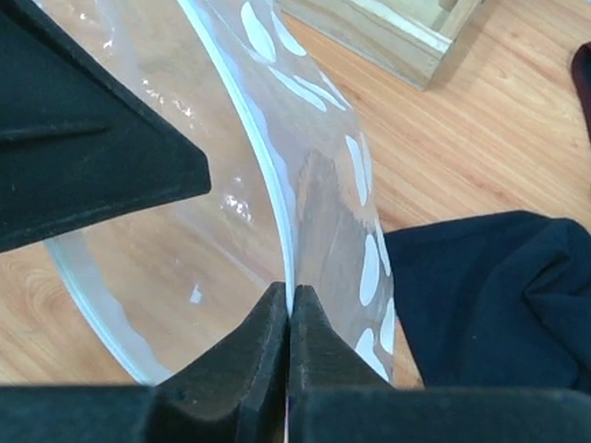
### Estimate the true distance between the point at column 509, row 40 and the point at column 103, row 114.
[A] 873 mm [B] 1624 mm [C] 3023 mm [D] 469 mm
D

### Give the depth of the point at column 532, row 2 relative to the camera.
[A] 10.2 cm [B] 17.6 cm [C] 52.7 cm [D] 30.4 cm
C

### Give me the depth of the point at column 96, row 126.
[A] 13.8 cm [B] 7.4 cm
A

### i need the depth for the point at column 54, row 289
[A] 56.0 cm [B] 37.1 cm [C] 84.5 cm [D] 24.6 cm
B

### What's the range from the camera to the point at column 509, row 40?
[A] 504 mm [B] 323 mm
A

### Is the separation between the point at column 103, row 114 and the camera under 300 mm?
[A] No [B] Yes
B

